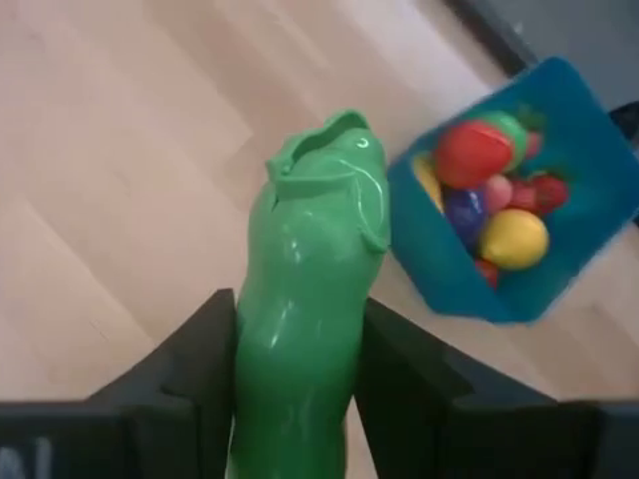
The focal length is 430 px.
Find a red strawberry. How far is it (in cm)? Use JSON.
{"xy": [550, 186], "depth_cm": 33.4}
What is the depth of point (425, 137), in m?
0.27
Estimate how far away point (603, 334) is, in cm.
33.8
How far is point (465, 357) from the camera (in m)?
0.07
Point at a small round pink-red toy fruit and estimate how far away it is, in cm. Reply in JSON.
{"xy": [497, 186], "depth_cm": 29.9}
